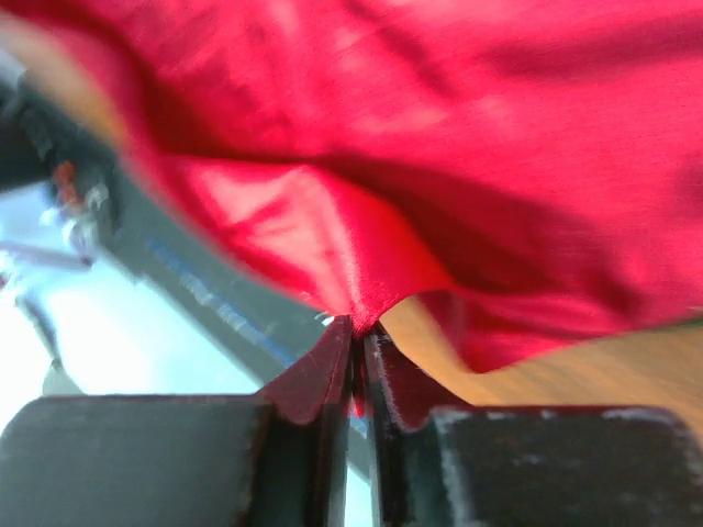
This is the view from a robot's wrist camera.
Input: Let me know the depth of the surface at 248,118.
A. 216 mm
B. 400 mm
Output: A
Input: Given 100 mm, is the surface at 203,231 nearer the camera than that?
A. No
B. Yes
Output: A
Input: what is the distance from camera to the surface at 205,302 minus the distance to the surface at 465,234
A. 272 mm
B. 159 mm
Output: B
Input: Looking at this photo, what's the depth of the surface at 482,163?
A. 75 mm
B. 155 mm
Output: B
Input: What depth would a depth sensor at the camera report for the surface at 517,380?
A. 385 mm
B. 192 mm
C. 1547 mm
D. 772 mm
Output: B
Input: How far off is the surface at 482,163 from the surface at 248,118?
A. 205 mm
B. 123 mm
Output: B
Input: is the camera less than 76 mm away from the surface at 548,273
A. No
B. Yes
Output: A
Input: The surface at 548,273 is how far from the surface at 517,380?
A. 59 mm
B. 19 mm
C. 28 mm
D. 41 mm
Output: A
